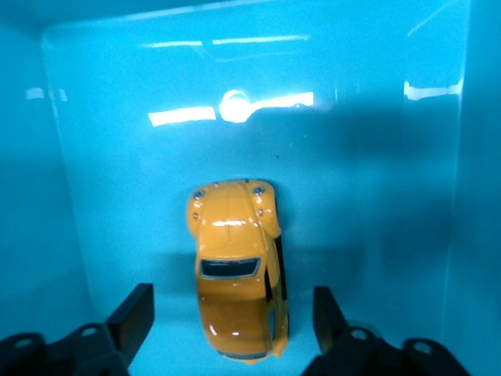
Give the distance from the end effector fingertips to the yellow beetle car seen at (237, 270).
3.5 centimetres.
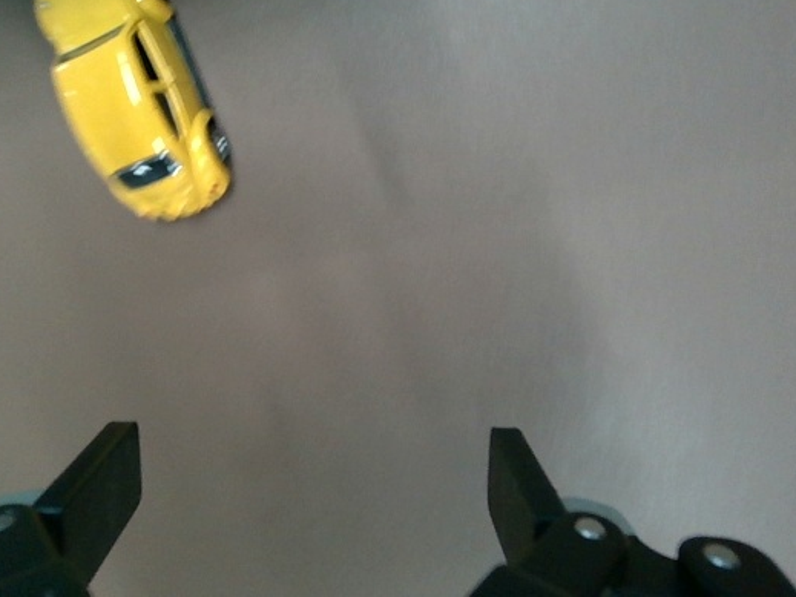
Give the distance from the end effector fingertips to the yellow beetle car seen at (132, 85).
14.5 centimetres.
